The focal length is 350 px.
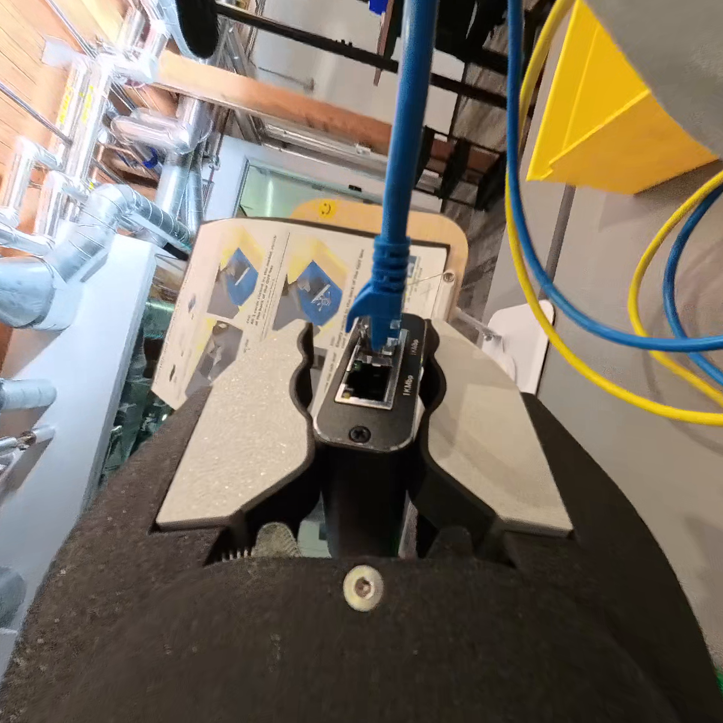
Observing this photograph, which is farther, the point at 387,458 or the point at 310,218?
the point at 310,218

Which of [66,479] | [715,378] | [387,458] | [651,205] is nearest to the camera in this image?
[387,458]

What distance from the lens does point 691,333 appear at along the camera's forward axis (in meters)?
0.242

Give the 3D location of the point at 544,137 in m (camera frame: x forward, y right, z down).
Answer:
(0.317, 0.175, -0.216)

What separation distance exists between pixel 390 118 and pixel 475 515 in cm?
567.6

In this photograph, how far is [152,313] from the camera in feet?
12.018

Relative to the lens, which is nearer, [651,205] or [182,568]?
[182,568]

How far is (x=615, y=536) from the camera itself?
61 mm

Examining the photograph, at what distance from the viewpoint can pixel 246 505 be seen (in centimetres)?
6.5

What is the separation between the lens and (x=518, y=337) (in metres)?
0.459

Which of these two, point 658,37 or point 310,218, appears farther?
point 310,218

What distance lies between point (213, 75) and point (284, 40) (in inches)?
113.53

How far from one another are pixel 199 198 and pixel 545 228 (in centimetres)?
376.1

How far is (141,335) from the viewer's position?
3.416 meters

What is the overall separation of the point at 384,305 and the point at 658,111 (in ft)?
0.870

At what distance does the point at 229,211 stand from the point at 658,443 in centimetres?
436.9

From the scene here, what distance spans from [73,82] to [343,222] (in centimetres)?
322.2

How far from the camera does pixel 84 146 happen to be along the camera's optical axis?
7.460 feet

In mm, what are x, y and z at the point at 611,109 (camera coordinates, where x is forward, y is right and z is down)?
(313, 239, -242)

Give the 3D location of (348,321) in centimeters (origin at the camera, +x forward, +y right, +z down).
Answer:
(8.9, -0.3, -1.1)

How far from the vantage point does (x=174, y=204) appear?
3133 mm

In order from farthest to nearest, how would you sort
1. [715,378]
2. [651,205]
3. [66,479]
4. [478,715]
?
[66,479] > [651,205] > [715,378] > [478,715]

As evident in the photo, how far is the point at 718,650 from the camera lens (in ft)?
0.634
